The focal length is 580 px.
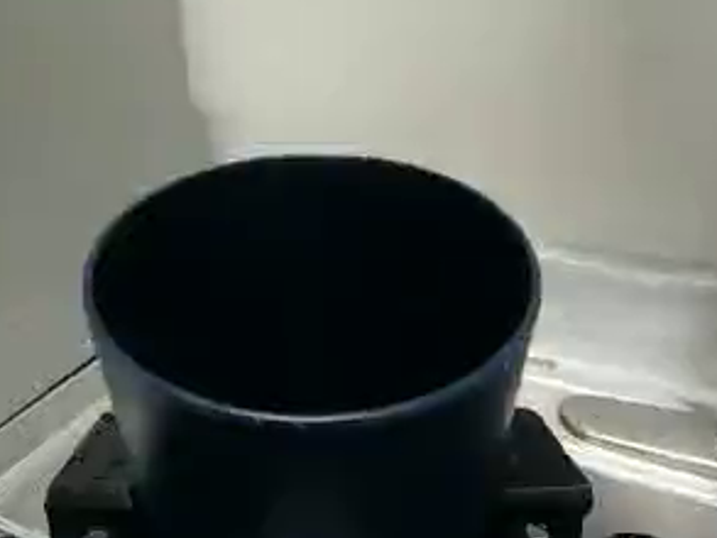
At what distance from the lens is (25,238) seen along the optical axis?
0.379 m

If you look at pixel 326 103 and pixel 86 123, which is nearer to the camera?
pixel 86 123

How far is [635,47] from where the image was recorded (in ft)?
1.458

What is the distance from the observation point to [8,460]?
1.255 feet

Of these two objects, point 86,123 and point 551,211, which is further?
point 551,211

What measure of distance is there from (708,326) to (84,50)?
51.2 centimetres

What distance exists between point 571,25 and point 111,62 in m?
0.343

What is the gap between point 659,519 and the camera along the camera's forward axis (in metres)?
0.409

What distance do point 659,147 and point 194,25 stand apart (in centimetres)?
42.1

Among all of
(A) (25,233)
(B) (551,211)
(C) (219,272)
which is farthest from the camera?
(B) (551,211)

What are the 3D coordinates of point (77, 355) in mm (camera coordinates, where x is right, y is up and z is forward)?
(-222, -69, 442)

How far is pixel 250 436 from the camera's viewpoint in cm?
7.2

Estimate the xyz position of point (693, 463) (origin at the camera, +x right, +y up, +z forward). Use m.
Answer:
(0.227, -0.134, 0.415)

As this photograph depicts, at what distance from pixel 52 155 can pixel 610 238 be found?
0.437 metres

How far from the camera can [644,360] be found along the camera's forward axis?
50.3cm

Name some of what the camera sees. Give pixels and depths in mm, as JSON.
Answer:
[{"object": "metal tray", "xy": [23, 465], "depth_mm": 387}]

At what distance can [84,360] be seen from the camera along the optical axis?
45.1 centimetres

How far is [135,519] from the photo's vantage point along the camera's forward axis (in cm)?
12.1
